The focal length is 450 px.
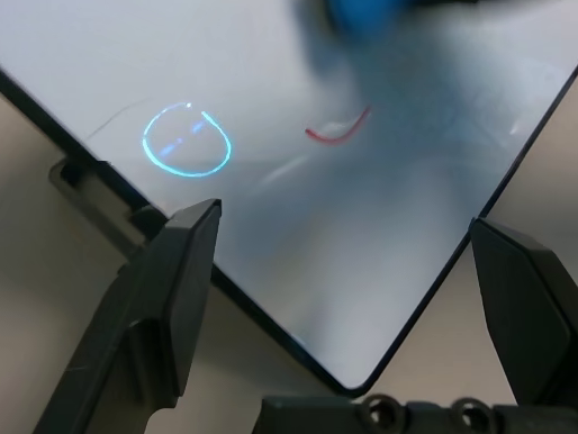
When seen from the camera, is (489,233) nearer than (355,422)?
No

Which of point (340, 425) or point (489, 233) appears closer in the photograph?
point (340, 425)

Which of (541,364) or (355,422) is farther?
(541,364)

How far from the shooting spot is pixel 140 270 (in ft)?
0.291

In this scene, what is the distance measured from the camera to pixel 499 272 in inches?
4.11

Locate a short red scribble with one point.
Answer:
[332, 139]

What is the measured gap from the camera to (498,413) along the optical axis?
61 millimetres

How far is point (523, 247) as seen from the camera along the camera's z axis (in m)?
0.096

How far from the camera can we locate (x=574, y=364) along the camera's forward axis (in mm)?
78

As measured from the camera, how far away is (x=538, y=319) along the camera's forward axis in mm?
87

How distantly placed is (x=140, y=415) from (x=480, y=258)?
8.8cm

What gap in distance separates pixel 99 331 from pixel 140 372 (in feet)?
0.039

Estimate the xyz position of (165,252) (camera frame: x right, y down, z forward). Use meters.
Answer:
(-0.025, 0.007, 0.094)

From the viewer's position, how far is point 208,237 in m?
0.112

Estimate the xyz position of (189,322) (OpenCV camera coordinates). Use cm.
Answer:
(-2.1, 2.2, 9.5)

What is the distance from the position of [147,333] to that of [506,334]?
7.7cm

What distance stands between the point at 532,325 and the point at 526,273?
0.011 metres

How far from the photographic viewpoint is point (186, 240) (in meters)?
0.097
